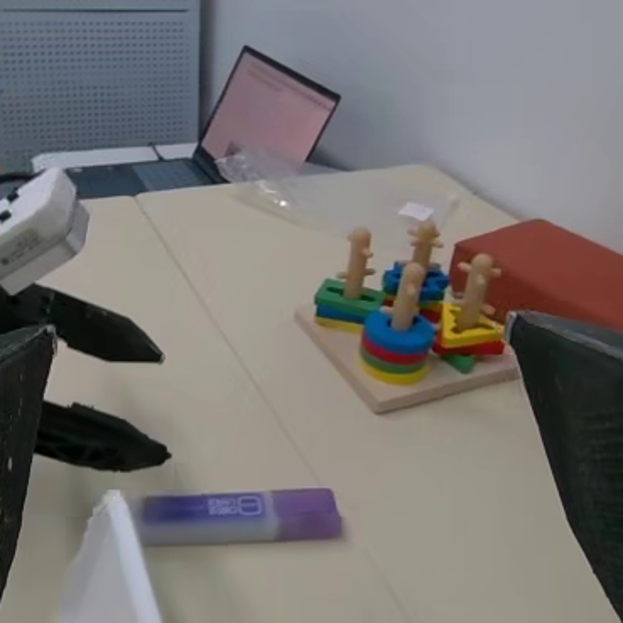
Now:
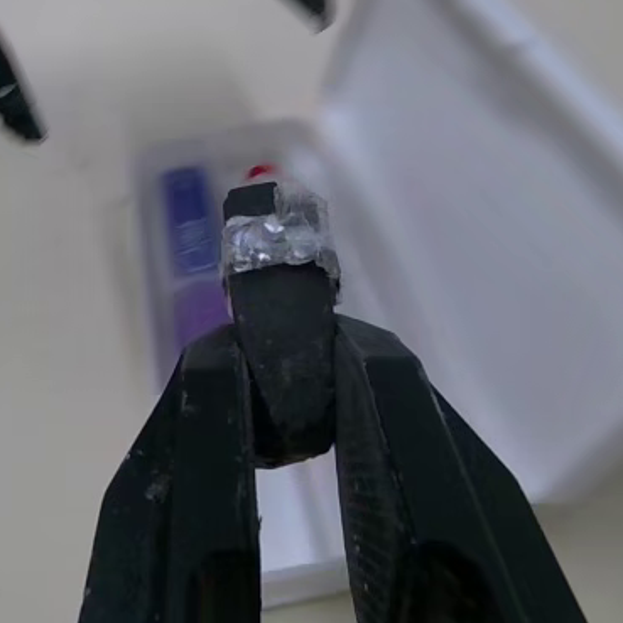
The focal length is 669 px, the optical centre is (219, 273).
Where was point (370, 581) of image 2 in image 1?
on the gripper
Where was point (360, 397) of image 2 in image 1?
on the gripper
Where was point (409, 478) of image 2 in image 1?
on the gripper
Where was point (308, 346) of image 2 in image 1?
on the gripper
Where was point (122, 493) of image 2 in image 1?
on the gripper
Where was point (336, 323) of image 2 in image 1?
on the gripper
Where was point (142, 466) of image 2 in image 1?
on the gripper
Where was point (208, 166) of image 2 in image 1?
out of view
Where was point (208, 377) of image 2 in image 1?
on the gripper
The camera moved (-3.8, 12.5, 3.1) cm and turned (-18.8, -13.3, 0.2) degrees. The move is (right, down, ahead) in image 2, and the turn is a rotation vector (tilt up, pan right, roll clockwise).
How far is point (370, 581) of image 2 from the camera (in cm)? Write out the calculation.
Same point in image 1: it moves with the camera, so can't triangulate
Estimated depth ~ 6.9 cm
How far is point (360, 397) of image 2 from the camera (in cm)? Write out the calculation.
Same point in image 1: it moves with the camera, so can't triangulate
Estimated depth ~ 7.5 cm
